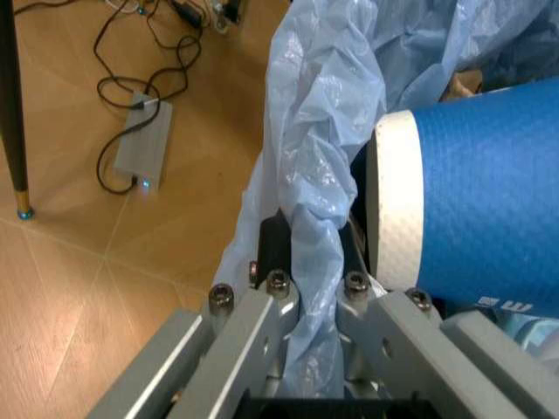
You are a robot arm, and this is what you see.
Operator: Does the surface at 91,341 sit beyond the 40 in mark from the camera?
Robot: No
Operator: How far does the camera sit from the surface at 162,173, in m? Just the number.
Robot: 0.975
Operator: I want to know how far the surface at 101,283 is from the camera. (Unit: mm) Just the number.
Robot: 790
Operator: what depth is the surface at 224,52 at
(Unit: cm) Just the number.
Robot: 130.8
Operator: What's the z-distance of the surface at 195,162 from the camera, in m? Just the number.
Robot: 1.042
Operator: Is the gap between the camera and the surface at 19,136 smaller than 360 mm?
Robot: No
